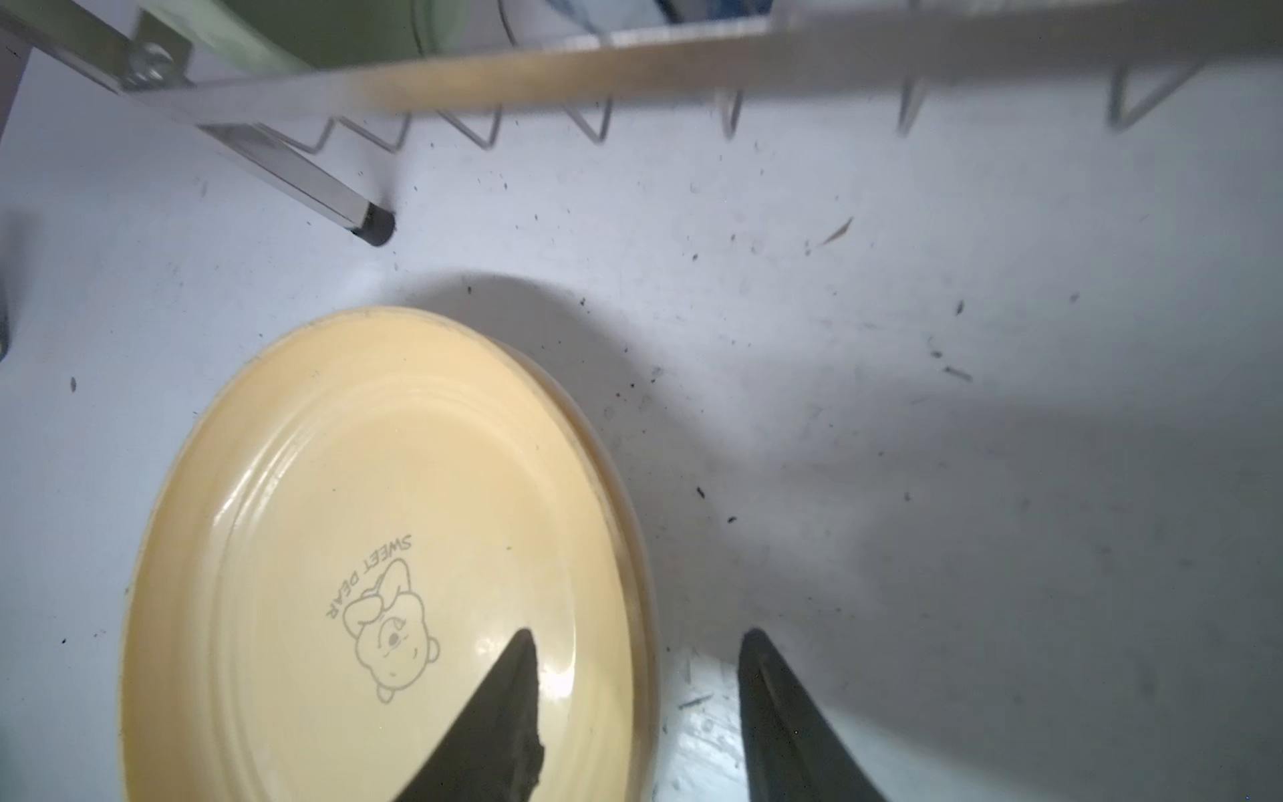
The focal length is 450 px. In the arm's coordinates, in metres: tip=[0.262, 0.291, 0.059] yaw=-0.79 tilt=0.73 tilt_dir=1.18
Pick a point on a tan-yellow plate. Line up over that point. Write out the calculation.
Tan-yellow plate: at (394, 510)
Spot straight below the gripper: (685, 599)
Gap right in the picture ≈ -0.103 m
Gap up in the picture ≈ 0.026 m
Picture right, in the arm's axes = (cos(yaw), sin(yaw)) = (cos(-0.79), sin(-0.79)) = (0.704, -0.710)
Picture up, in the arm's axes = (-sin(yaw), cos(yaw)) = (0.710, 0.704)
Move = gap right × picture right + gap up × picture up = -0.103 × (0.704, -0.710) + 0.026 × (0.710, 0.704) = (-0.054, 0.091) m
Goal = tip + move = (0.262, 0.291) + (-0.054, 0.091) = (0.208, 0.382) m
Distance to move = √((-0.054)² + 0.091²) = 0.106 m
Lined up to begin with (within 0.02 m)? 0.106 ≥ 0.02, so no
